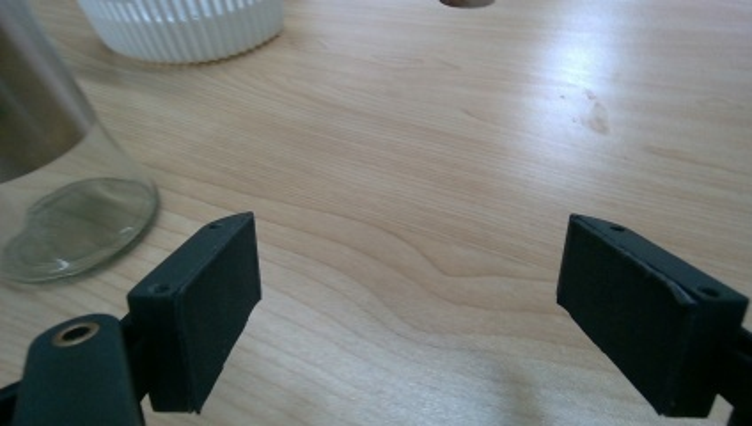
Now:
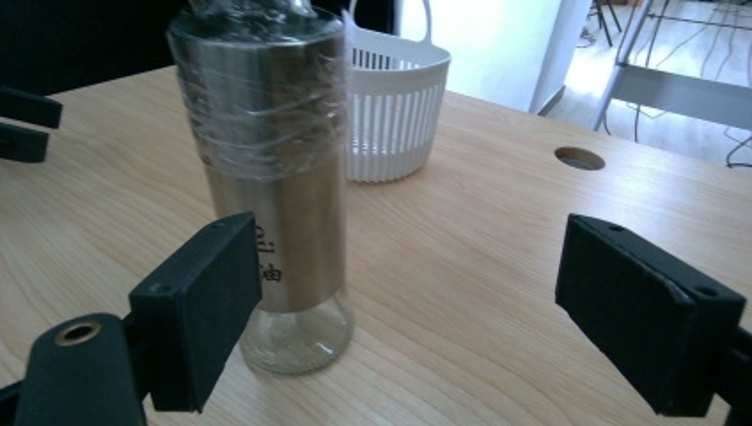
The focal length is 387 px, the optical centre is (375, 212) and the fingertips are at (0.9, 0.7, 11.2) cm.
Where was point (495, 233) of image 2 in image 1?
[358, 84]
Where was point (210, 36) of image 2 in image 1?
out of view
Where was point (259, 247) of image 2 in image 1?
out of view
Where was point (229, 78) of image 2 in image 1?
out of view
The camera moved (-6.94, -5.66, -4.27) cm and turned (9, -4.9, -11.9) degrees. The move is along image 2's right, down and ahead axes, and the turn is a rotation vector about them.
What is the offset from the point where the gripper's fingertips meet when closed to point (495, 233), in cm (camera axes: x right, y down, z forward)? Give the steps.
Match in image 1: (358, 84)
Lens distortion: small
Corrected for the turn = (358, 84) rotated by (-9, 4.9, 11.9) degrees = (411, 151)
Parallax in x = 411 - 495 = -84 px
Pixels from centre = 411 - 375 = 36 px
Depth = (focal length · move right - pixels from centre · move ahead) / parallax = (387 · (-6.94) - 36 · (-4.27)) / (-84) = (-2685.78 - (-153.72)) / (-84) = -2532.06 / (-84) = 30.1 cm
Right of the camera = (x - centre x) · depth / focal length = (495 - 375) · 30.1 / 387 = 9.3 cm
Down from the camera = (y - centre y) · depth / focal length = (233 - 212) · 30.1 / 387 = 1.6 cm
From the fingertips = (right, down, depth) - fingertips = (9.3, 1.6, 30.1) - (0.9, 0.7, 11.2) = (8.4, 0.9, 18.9) cm
Between the fingers? no
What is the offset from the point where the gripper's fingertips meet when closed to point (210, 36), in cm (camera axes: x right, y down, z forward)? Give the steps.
Match in image 1: out of view, so can't triangulate
Depth by eye ≈ 10.7 cm
Right of the camera = (x - centre x) · depth / focal length = (210 - 375) · 10.7 / 387 = -4.6 cm
Down from the camera = (y - centre y) · depth / focal length = (36 - 212) · 10.7 / 387 = -4.9 cm
From the fingertips = (right, down, depth) - fingertips = (-4.6, -4.9, 10.7) - (0.9, 0.7, 11.2) = (-5.5, -5.6, -0.5) cm
Between the fingers? no
